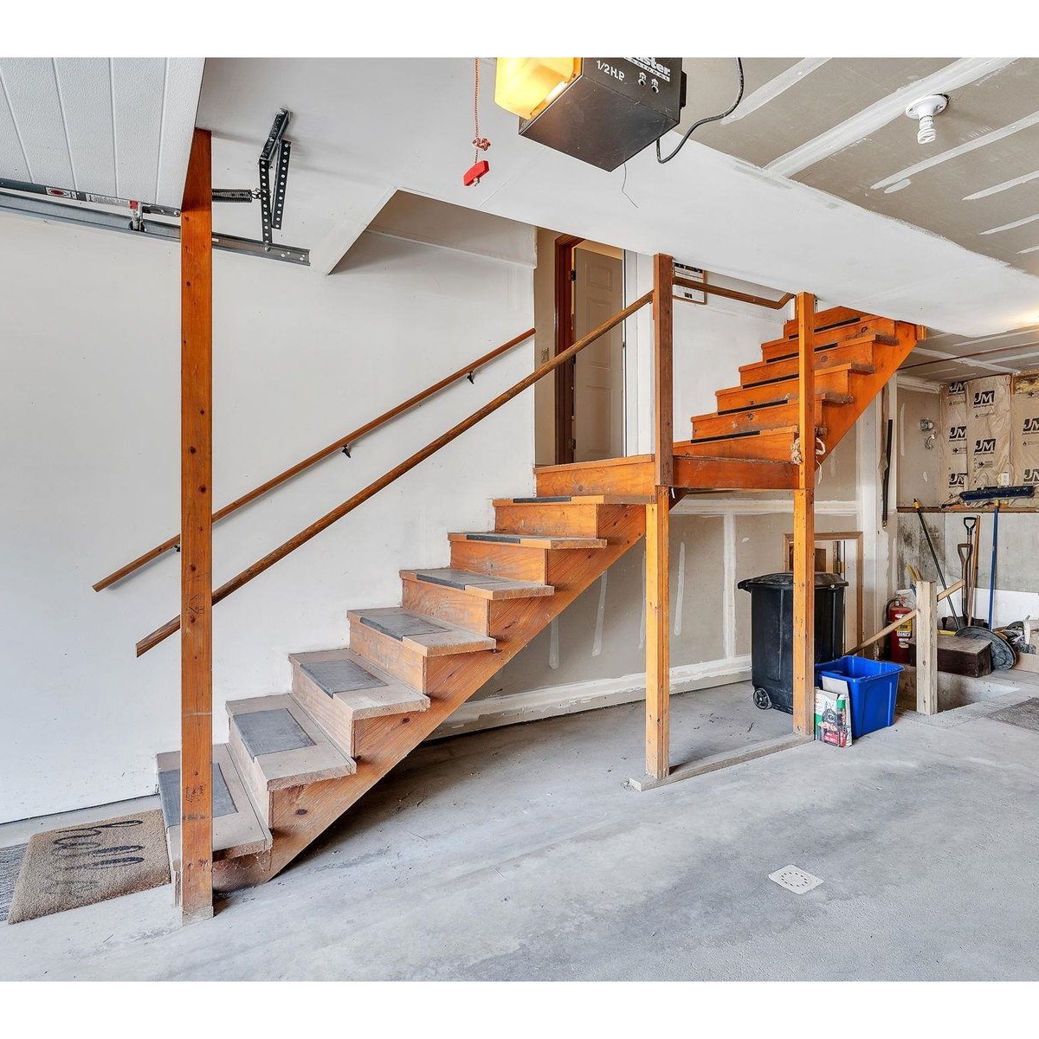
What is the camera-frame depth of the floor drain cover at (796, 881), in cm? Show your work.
Edges: (768, 874), (823, 882)
True span across the line of sight: about 18.8 cm
Span in pixels = sqrt((823 - 768)^2 + (882 - 874)^2) = 56 px
Focal length: about 650 px
Distance = focal length * true span / span in pixels = 650 * 18.8 / 56 = 218.2 cm
